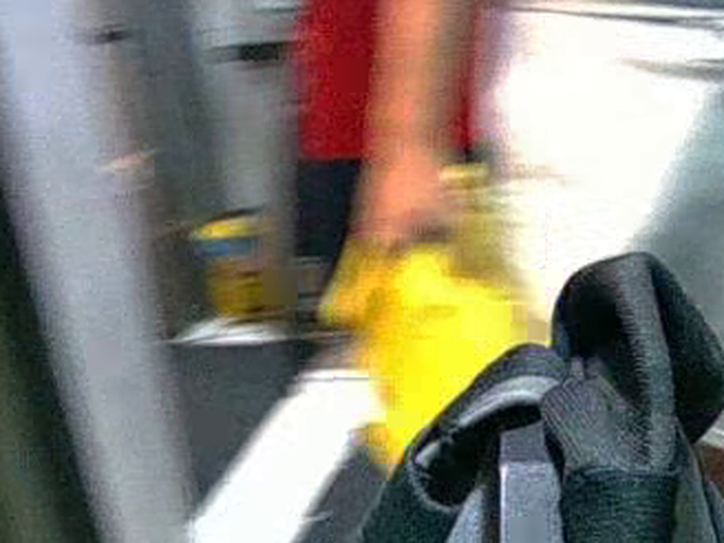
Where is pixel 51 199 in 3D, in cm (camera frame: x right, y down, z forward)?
(-35.5, -8.2, 108.8)

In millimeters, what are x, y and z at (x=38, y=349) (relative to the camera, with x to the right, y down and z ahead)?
(-364, 91, 1065)

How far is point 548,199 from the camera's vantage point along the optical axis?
67.8cm

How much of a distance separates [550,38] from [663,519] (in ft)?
2.051

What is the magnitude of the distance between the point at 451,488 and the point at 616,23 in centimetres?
58.1

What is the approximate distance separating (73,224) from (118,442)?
0.948 ft

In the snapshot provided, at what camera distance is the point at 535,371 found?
102mm

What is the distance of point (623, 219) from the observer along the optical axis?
2.133 feet

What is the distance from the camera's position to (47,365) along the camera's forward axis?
1.072 m

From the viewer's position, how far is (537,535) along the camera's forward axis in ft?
0.255

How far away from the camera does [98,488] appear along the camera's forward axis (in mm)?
1148

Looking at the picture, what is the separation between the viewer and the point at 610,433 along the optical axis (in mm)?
82

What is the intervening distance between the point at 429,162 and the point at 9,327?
622mm

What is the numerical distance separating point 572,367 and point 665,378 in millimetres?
18

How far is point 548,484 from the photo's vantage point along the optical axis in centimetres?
8.3

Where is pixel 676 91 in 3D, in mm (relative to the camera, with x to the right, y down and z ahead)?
(223, -128, 613)

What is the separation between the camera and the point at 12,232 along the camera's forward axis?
1.029 meters
